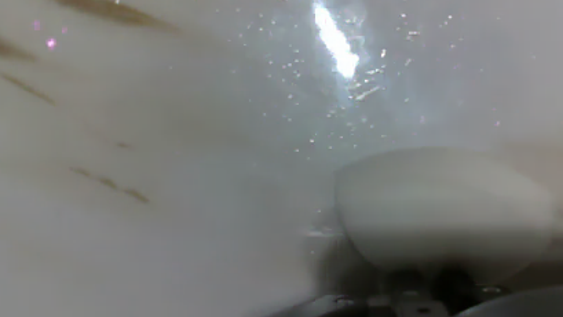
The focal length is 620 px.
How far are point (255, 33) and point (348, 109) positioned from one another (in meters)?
0.043

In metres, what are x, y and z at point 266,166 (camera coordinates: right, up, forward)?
(-0.005, -0.003, 0.221)

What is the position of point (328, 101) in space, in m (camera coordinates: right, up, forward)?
(0.017, 0.020, 0.218)

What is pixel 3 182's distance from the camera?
0.230m

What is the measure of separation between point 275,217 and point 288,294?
0.027m

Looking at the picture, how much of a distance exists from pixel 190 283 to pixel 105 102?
7.1 cm

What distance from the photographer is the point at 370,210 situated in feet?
0.684

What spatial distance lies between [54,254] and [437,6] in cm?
16.1

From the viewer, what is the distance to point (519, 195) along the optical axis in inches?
8.08

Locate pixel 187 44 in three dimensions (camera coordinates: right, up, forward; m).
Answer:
(-0.033, 0.040, 0.223)

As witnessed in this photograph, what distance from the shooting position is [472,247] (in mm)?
201

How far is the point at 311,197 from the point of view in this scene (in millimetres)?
220

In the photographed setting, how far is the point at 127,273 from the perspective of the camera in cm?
22.6

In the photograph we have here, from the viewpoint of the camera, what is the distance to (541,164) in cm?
21.2

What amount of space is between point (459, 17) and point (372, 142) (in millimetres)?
53

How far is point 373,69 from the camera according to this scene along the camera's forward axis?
0.711 ft

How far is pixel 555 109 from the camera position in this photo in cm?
21.1
